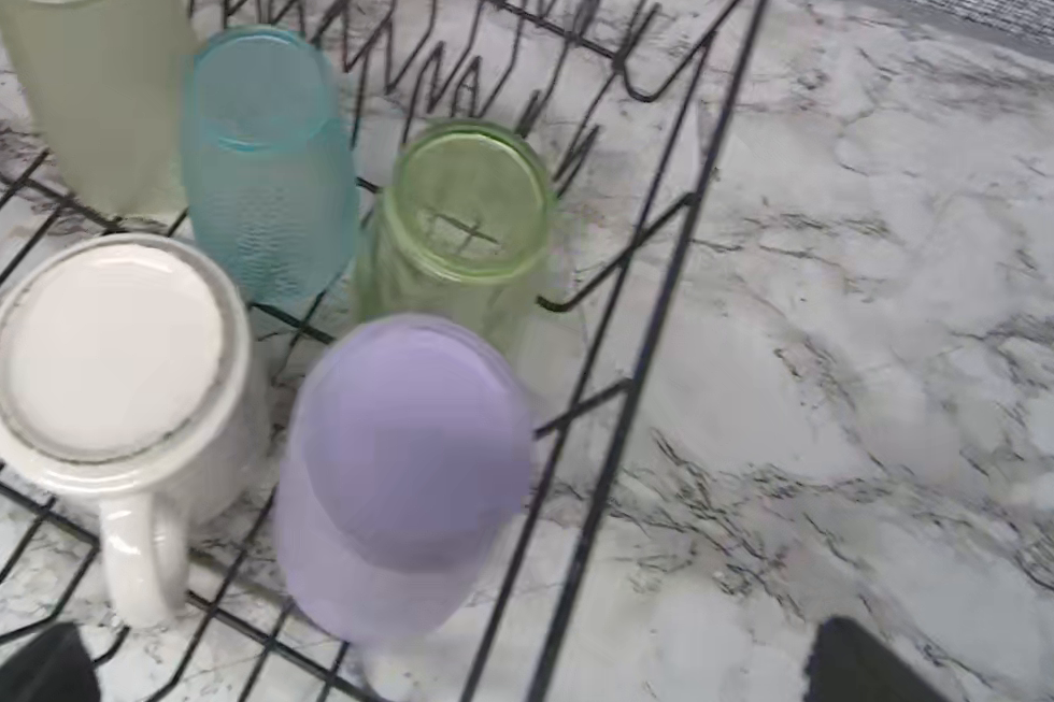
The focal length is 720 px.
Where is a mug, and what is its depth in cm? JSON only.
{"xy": [123, 407], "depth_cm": 22.0}
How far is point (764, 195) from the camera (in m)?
0.424
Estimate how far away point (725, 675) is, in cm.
30.6
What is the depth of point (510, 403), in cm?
18.4
